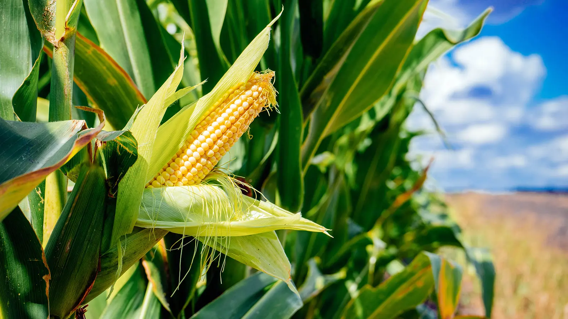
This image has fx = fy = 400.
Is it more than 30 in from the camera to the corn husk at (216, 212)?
No

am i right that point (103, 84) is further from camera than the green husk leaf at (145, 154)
Yes

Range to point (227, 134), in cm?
Looks like 38.7 cm.

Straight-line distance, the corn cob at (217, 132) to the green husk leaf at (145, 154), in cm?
7.0 cm or so.

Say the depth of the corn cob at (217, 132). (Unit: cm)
38.4 cm from the camera.

